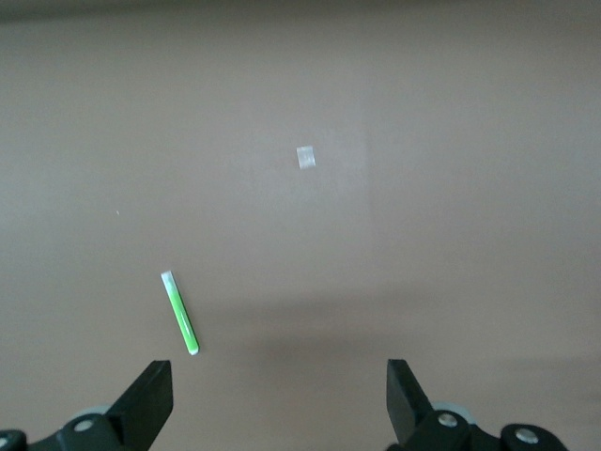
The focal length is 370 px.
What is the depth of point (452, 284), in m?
0.55
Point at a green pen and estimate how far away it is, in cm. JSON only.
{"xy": [180, 312], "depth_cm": 55.9}
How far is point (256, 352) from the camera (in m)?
0.56
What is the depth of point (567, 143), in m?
0.54
